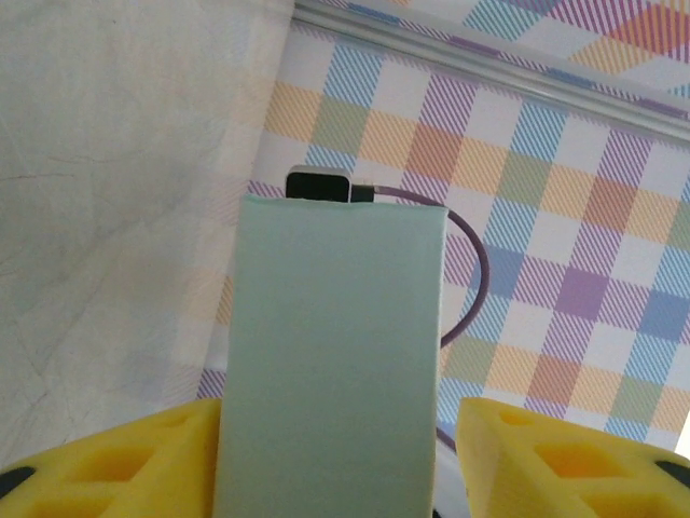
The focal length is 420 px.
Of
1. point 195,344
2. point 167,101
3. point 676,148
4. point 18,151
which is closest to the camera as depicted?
point 18,151

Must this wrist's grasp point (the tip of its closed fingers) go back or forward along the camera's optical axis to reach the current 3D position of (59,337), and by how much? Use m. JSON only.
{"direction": "forward", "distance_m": 0.114}

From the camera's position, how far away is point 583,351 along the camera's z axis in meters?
0.842

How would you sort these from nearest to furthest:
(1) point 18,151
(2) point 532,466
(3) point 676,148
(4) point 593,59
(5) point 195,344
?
1. (2) point 532,466
2. (1) point 18,151
3. (5) point 195,344
4. (4) point 593,59
5. (3) point 676,148

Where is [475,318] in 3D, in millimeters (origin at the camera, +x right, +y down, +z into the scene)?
(263, 112, 810)

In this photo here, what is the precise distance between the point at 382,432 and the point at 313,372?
17mm

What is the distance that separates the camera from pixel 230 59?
37.8cm

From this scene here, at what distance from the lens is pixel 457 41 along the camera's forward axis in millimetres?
704

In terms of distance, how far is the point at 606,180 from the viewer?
805 mm

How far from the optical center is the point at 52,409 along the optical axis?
0.219m

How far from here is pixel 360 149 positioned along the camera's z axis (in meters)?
0.760

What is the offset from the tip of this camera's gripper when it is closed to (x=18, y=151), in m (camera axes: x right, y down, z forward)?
(-0.113, -0.073, 0.054)

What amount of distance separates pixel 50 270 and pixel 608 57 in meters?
0.767

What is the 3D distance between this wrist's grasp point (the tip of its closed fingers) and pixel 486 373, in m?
0.809

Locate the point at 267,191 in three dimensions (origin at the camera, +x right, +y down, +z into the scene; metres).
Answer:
(-0.126, -0.122, 0.753)

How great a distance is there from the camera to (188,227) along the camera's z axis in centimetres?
38.5

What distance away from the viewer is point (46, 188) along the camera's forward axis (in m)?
0.167

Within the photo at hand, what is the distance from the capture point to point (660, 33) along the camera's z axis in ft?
1.800

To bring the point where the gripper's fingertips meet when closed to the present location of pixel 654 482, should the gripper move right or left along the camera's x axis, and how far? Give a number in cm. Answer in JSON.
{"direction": "right", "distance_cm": 4.3}

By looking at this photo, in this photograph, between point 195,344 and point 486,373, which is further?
point 486,373

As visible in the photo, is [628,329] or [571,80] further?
[628,329]

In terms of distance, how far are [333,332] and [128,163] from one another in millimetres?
204

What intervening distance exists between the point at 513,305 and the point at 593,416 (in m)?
0.301

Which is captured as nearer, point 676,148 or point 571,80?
point 571,80

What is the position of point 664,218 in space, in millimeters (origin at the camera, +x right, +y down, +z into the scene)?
(647, -83, 831)

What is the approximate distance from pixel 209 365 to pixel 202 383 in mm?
37

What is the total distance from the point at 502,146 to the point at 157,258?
0.667m
